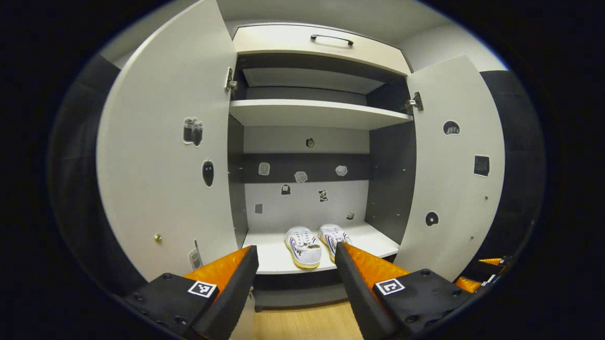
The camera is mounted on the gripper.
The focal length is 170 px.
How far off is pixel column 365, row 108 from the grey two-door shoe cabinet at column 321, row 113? ~117 millimeters.
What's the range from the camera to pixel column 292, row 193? ~615 millimeters.
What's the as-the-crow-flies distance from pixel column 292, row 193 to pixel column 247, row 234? ~246 millimeters.
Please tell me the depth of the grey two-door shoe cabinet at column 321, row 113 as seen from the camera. ~408 millimeters.
